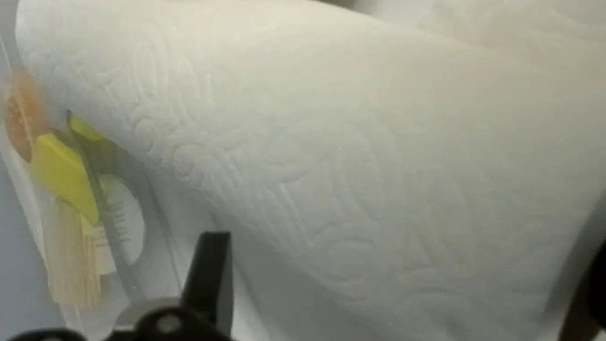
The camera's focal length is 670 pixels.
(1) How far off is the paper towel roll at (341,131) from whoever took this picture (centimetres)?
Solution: 17.3 centimetres from the camera.
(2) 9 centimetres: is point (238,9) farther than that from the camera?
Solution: yep
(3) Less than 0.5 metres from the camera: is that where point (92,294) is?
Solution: yep
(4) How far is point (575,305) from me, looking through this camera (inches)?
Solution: Close to 6.2 inches.
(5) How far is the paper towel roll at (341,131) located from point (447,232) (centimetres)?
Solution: Straight line: 3.9 centimetres.
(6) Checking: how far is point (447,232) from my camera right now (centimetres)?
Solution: I'd say 15.2 centimetres.
